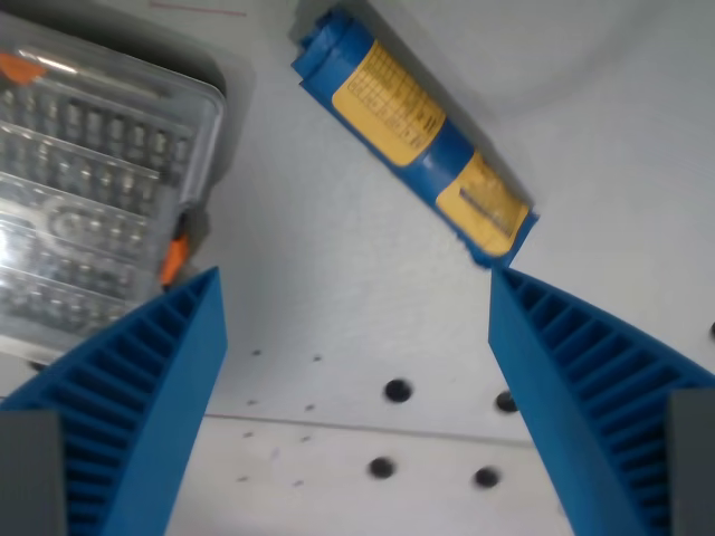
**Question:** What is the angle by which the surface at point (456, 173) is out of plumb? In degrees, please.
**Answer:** 82

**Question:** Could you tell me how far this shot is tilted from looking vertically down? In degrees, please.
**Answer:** 24

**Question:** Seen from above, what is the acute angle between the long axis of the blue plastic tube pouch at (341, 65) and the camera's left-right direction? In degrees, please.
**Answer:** 45

